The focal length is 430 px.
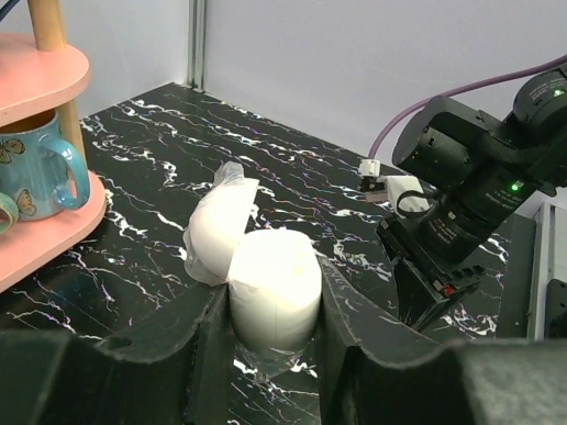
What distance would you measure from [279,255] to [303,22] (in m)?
0.752

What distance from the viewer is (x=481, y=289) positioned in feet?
1.803

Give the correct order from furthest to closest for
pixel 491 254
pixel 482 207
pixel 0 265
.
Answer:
pixel 491 254 → pixel 0 265 → pixel 482 207

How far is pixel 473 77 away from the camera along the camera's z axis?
2.259 ft

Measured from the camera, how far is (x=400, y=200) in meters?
0.448

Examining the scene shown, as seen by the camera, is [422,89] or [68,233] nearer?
[68,233]

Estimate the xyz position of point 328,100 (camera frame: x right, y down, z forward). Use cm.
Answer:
(8.6, -21.7, 82.8)

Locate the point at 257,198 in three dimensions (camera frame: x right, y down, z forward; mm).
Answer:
(-38, -21, 627)

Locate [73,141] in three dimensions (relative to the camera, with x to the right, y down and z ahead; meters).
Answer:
(-0.257, -0.087, 0.517)

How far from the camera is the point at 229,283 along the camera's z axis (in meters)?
0.108

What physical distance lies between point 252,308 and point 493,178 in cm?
31.9

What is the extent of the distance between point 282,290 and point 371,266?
46.7 cm

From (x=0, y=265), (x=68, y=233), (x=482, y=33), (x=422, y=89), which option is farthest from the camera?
(x=422, y=89)

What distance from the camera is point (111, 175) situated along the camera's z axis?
0.617 meters

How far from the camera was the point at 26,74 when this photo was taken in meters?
0.403

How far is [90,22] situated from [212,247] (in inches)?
27.61

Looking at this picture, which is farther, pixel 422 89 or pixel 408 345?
pixel 422 89

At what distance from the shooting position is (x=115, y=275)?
0.478m

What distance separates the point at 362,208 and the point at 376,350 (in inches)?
23.08

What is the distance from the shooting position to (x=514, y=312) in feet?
1.754

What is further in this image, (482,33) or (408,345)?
(482,33)

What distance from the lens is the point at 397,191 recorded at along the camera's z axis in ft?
1.500

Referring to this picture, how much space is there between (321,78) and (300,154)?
17.5 centimetres
